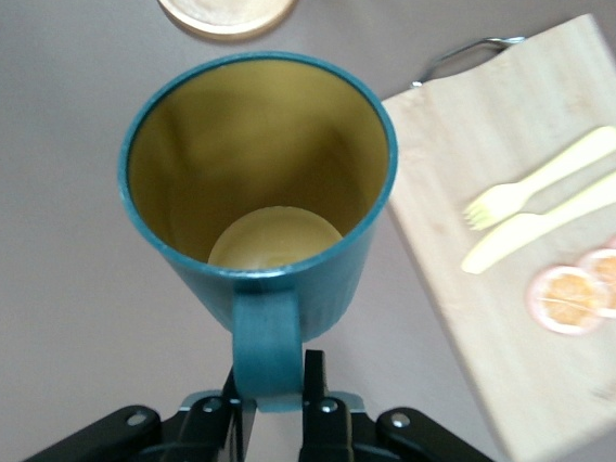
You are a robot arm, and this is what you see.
Which one is farther, camera-wise: the cup at (260, 175) or point (322, 293)?
=> cup at (260, 175)
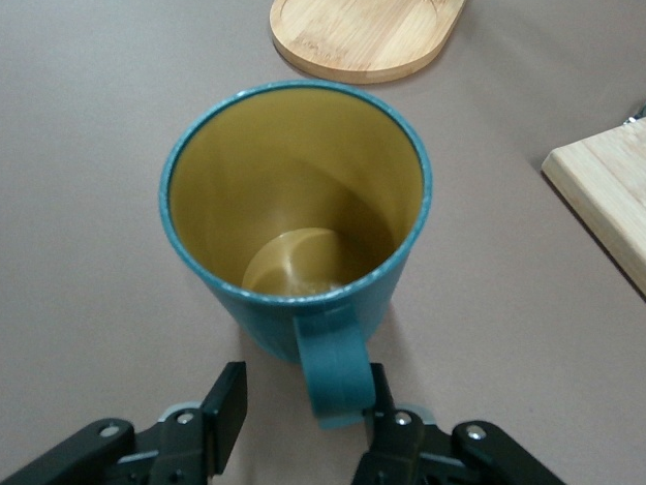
Which one is farther, camera-wise: the bamboo cutting board at (615, 202) or point (624, 17)?
=> point (624, 17)
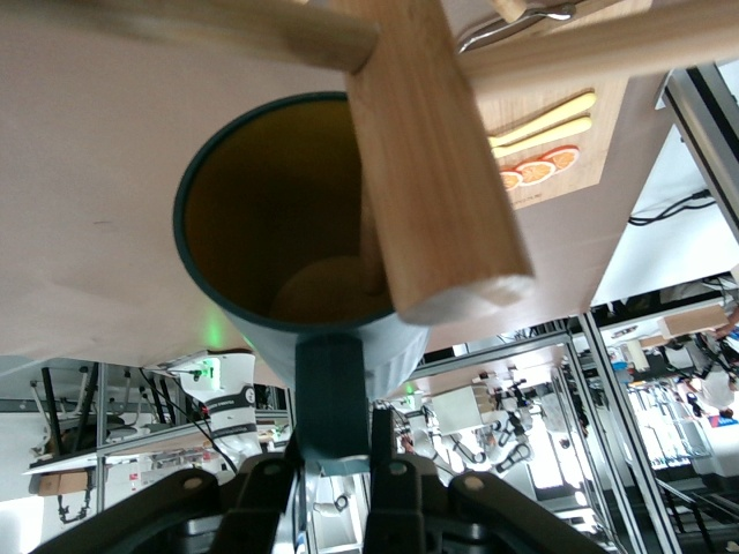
Which one is farther, camera-wise: point (402, 76) or point (214, 356)?
=> point (214, 356)
